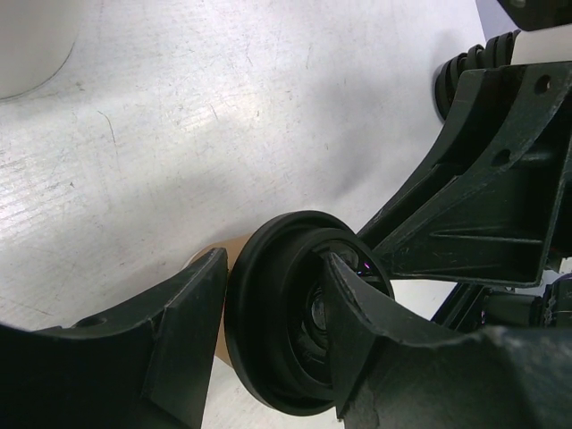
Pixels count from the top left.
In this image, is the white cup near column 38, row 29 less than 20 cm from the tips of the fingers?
Yep.
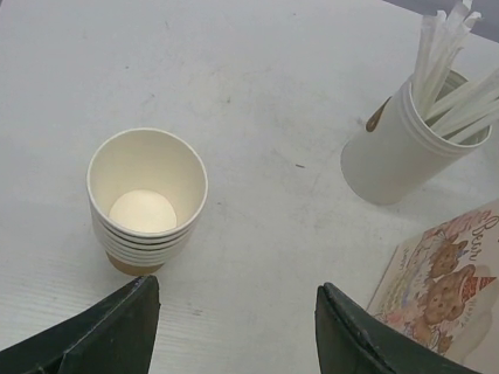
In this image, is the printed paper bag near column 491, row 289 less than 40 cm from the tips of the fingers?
Yep.
